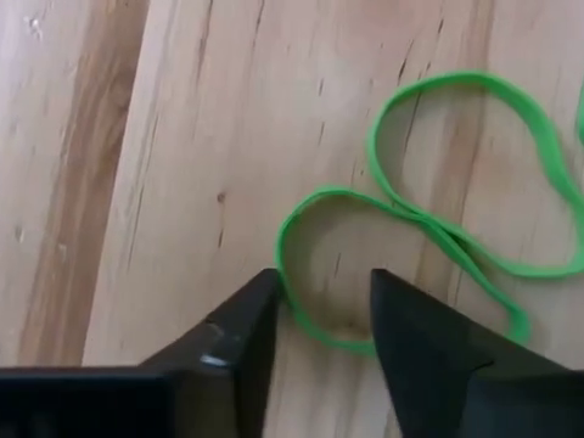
Query: Before grasping the figure eight at pixel 451,208, does the gripper need to go left? True or false?
Result: False.
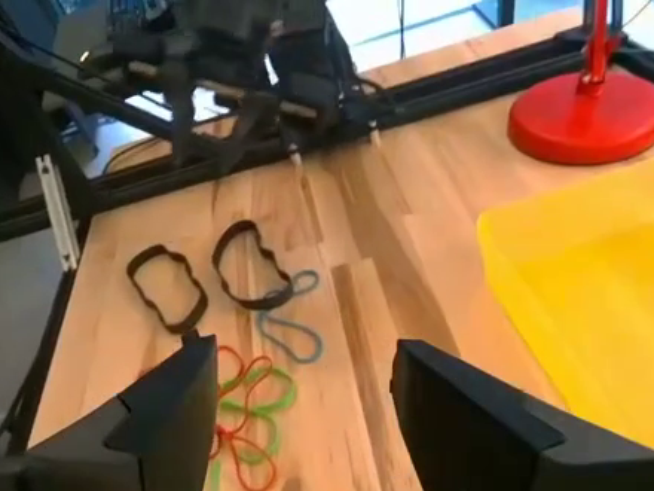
Query: Before grasping the bin at pixel 613,299, does the gripper need to go left? True or false?
Result: False.
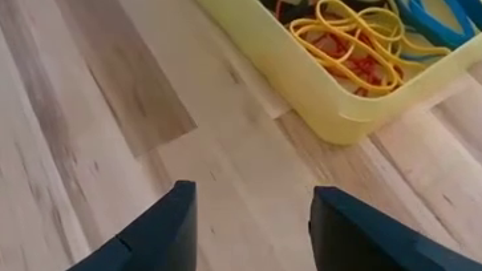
Query: Before grasping the bin at pixel 368,101, does the gripper need to go left? True or false?
Result: False.
